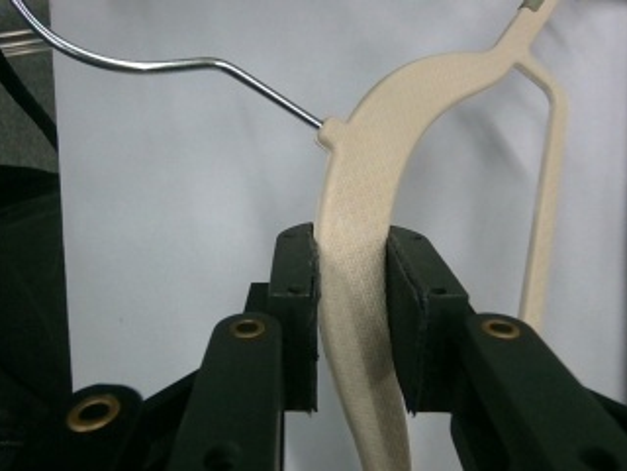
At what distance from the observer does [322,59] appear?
189 mm

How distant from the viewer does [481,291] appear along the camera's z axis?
0.141 meters

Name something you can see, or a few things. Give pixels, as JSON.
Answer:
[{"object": "wire hook", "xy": [163, 65]}]

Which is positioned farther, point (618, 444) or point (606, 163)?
point (606, 163)

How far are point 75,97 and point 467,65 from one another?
0.148m

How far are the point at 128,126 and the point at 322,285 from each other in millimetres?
118

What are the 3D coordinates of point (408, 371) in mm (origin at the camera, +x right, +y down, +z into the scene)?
(17, 25, 77)

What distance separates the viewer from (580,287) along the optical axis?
0.144 meters

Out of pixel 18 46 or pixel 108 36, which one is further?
pixel 18 46

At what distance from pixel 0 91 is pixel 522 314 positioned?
4.330 feet

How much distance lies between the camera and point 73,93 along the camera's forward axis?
0.171 meters

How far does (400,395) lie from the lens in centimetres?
8.8

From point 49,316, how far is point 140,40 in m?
0.156

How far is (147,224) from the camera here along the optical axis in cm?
14.5

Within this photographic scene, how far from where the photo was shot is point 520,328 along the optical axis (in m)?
0.067

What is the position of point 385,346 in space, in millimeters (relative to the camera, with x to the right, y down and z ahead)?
(15, 23, 88)

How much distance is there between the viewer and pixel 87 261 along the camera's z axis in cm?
13.7

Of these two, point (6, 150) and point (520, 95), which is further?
point (6, 150)
